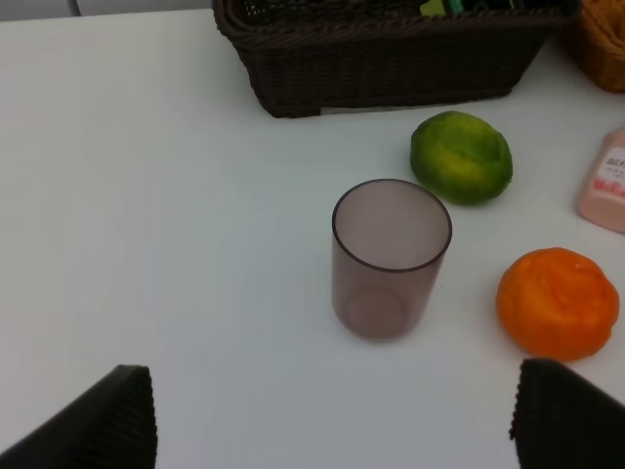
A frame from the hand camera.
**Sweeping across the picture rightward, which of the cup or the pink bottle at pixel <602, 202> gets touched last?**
The pink bottle.

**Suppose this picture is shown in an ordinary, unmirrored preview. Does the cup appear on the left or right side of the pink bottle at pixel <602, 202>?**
Left.

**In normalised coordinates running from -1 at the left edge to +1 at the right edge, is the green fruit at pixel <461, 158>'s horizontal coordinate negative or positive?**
Positive.

